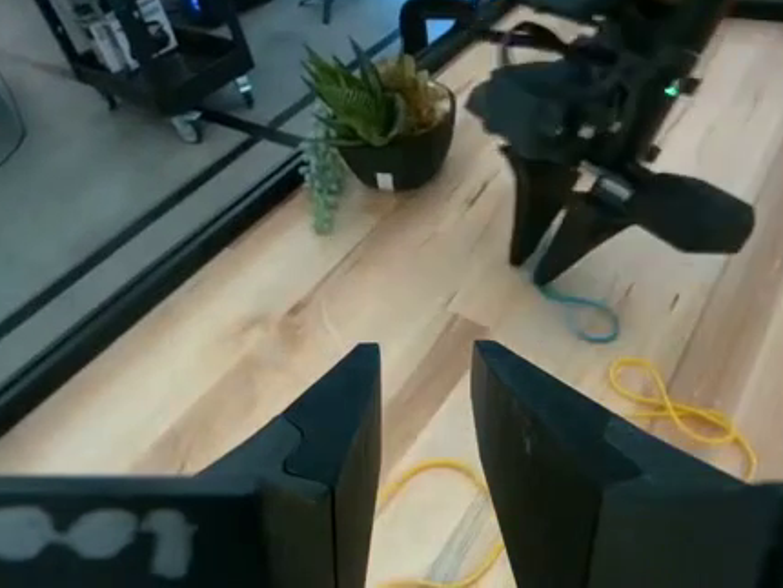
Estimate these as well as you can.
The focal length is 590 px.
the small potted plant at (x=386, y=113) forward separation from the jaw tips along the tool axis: 33.7 centimeters
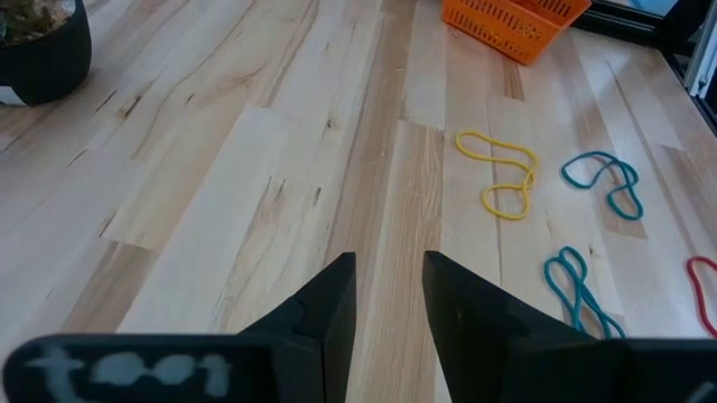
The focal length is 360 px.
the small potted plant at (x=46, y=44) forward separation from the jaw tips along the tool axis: 16.5 centimeters
